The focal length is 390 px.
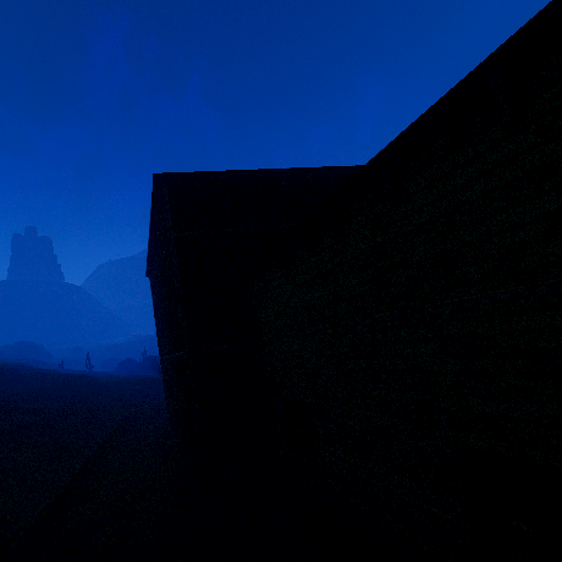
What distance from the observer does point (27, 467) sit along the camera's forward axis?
1843 centimetres

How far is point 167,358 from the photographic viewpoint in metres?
20.0

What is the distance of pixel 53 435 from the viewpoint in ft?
79.4

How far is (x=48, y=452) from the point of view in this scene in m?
21.0

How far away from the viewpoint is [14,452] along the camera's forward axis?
1990cm

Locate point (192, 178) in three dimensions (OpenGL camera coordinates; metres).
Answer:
(-3.06, 3.65, -13.65)

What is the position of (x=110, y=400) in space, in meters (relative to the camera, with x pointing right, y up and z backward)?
(-17.51, -12.27, -38.86)

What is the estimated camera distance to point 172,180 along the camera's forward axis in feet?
44.0

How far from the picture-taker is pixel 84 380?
4959 cm

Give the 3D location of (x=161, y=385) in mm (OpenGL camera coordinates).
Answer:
(-16255, -14329, -52620)

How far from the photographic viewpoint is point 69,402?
38.8 metres

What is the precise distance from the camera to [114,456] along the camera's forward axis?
68.9 feet
